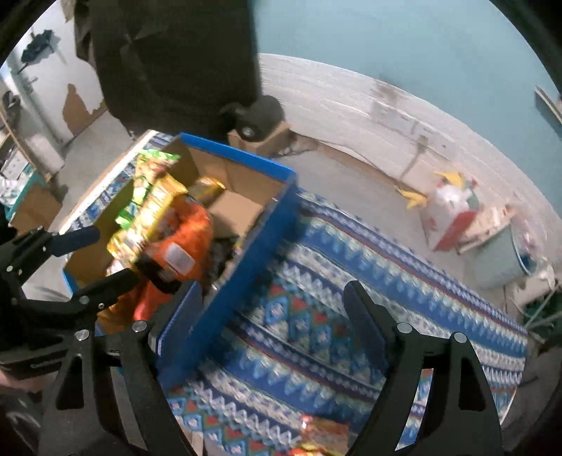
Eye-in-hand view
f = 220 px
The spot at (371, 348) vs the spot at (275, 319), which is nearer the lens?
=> The spot at (371, 348).
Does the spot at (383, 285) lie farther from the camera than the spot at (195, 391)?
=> Yes.
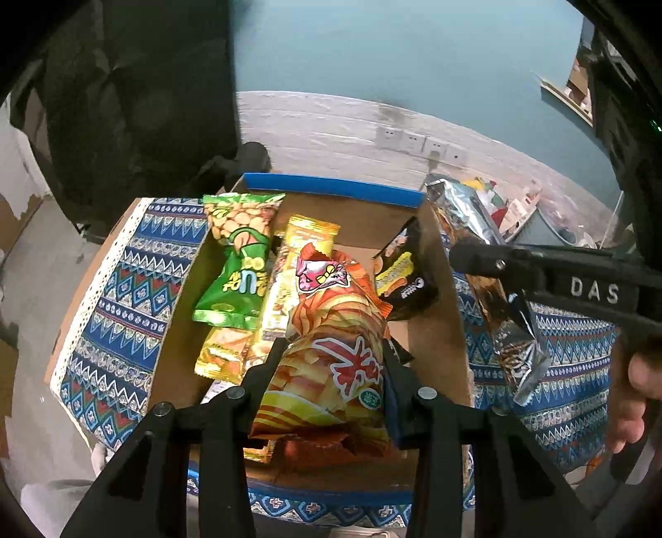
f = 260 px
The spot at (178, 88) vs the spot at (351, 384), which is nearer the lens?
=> The spot at (351, 384).
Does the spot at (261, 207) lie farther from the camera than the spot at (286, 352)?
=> Yes.
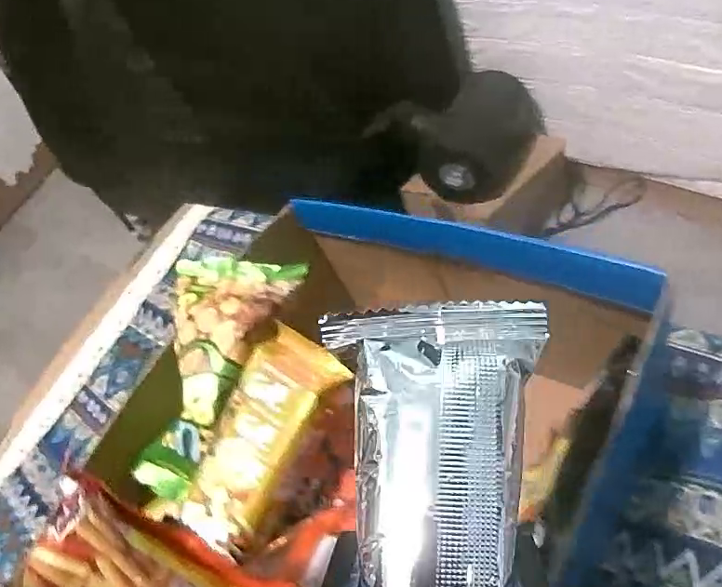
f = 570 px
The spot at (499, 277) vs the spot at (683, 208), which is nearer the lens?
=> The spot at (499, 277).
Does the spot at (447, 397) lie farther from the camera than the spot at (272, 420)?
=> No.
